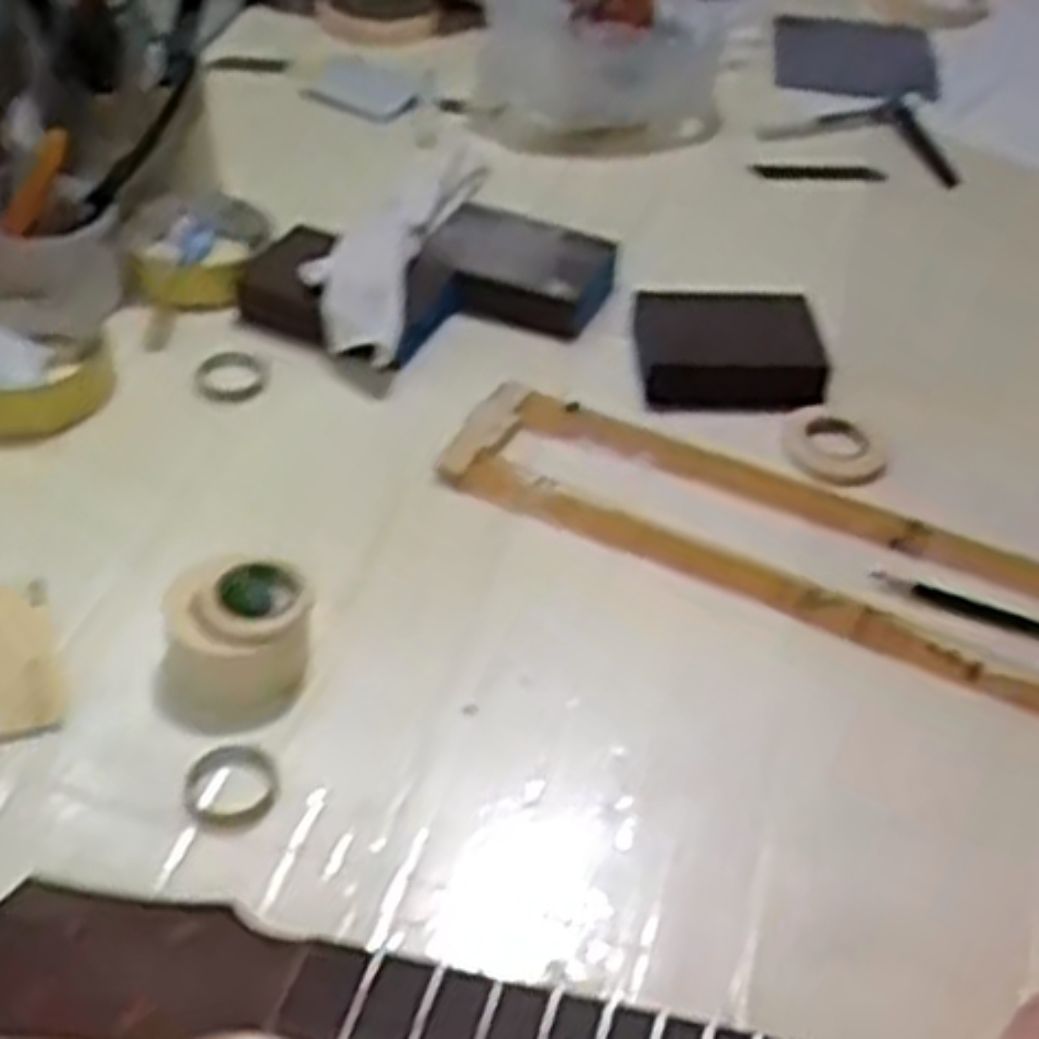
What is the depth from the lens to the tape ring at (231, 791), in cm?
56.8
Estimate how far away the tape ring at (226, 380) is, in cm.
74.6
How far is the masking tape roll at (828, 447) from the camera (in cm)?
74.2
